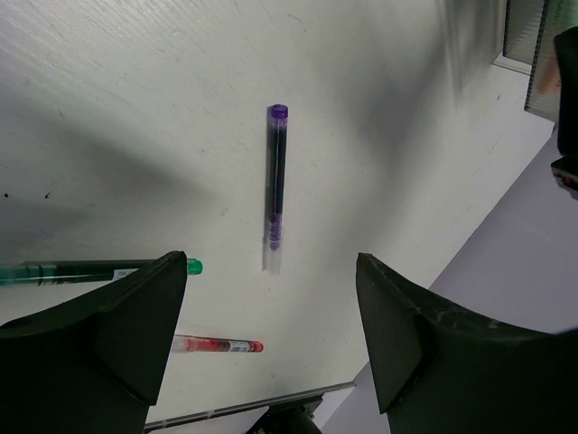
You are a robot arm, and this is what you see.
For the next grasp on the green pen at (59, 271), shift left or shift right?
Left
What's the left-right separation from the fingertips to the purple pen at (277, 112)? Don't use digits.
Right two millimetres
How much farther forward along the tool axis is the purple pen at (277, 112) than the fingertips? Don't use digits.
Ninety-three millimetres
